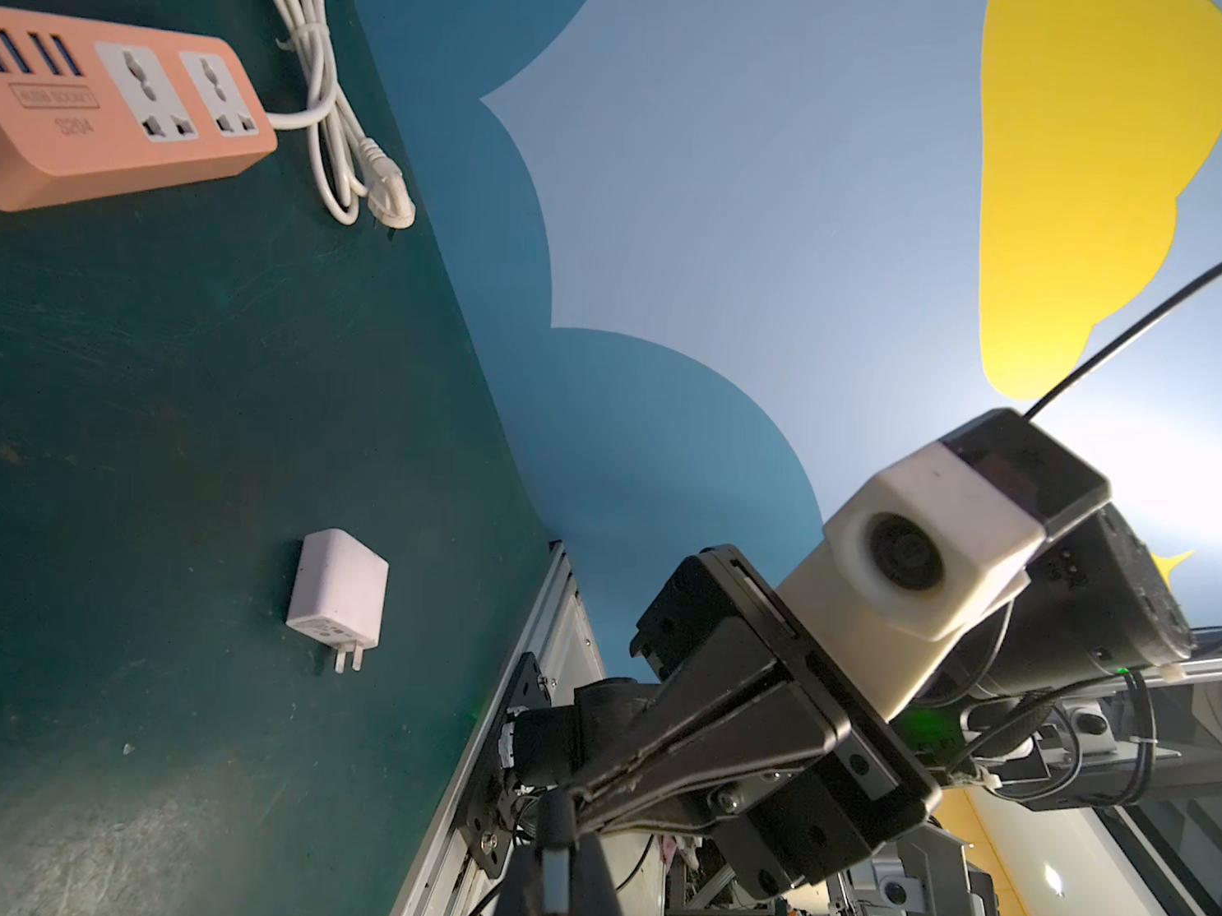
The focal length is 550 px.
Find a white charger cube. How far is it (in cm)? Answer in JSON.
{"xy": [340, 580], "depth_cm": 29.8}
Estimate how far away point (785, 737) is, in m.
0.16
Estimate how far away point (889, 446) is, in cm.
58.7
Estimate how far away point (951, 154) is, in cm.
47.2
